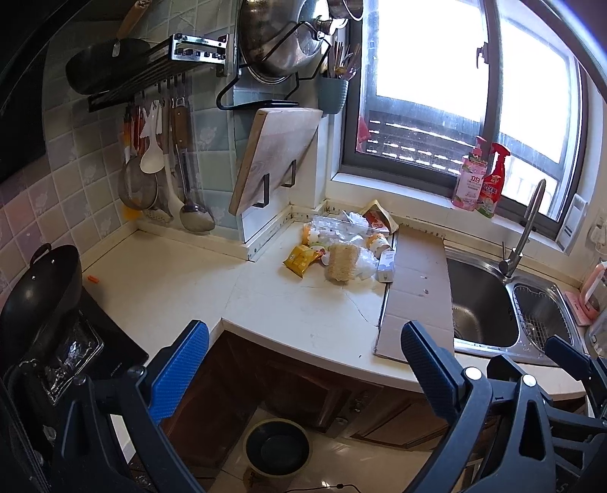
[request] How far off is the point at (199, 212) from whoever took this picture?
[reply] It's about 21.5 inches away.
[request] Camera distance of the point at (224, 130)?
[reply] Maybe 16.5 inches.
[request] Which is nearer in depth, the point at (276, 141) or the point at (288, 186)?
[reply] The point at (276, 141) is closer.
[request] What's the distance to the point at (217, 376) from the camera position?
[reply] It's 20.2 inches away.
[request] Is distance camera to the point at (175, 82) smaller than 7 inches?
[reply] no
